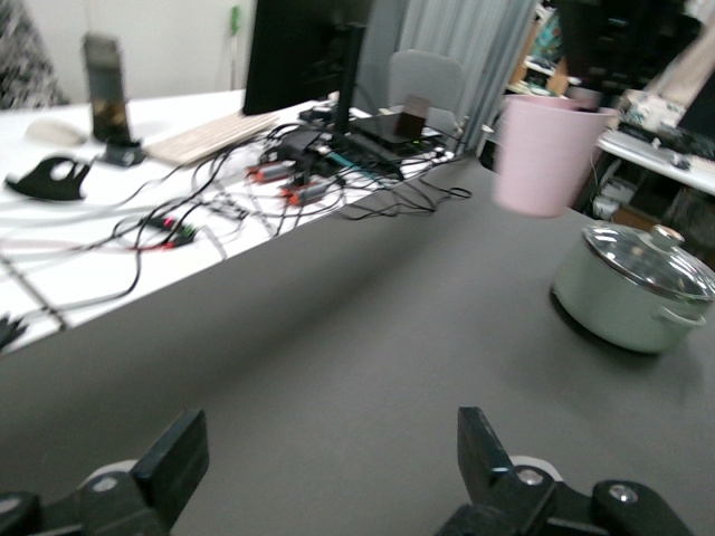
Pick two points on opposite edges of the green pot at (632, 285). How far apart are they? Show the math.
True size ≈ 21.8 cm
Edges: (604, 339), (671, 229)
Size in the image = √((671 - 604)² + (339 - 229)²) = 129 px
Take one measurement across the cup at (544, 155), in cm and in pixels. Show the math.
True size ≈ 8.3 cm
Edges: (498, 144), (588, 167)
Size in the image = √((588 - 498)² + (167 - 144)²) = 93 px
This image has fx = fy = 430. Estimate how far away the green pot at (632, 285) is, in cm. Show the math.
Distance = focal length × true size / size in the image = 430 × 21.8 / 129 = 72.7 cm
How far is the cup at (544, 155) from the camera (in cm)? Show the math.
Distance = focal length × true size / size in the image = 430 × 8.3 / 93 = 38.4 cm
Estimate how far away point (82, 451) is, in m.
0.43
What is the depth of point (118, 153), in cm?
87.6
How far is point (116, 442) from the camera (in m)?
0.45
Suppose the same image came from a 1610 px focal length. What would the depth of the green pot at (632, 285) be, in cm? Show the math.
Distance = focal length × true size / size in the image = 1610 × 21.8 / 129 = 272.1 cm
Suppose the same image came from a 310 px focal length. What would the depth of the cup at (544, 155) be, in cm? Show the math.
Distance = focal length × true size / size in the image = 310 × 8.3 / 93 = 27.7 cm
